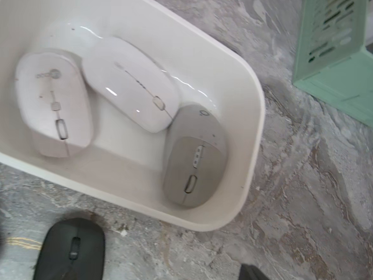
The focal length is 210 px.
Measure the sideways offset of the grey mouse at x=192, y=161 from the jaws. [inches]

I'd say 1.3 inches to the right.

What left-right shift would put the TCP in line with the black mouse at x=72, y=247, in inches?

3.1 inches to the left.

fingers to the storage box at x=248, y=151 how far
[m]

It's 0.164 metres.

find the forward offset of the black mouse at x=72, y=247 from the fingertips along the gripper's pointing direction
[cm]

Still 7.3 centimetres.

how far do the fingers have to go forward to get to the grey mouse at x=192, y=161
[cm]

Approximately 13.6 centimetres.

